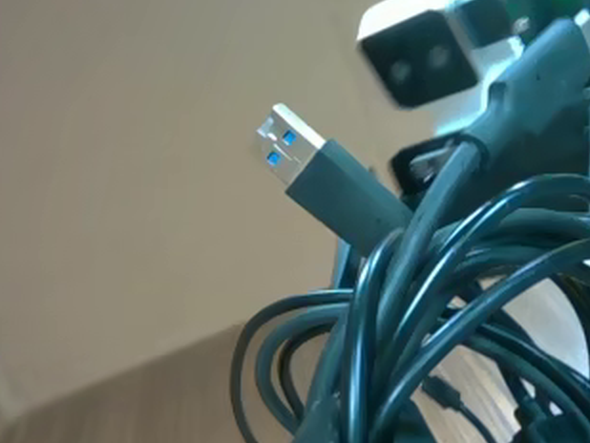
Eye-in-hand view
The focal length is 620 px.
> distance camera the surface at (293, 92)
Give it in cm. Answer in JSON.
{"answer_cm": 85.4}
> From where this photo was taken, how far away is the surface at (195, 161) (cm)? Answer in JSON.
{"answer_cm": 87.2}
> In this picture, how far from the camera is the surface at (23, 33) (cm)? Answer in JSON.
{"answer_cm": 79.6}
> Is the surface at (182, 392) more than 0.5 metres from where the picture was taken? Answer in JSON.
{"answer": true}
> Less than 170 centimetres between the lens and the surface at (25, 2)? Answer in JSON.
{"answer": true}
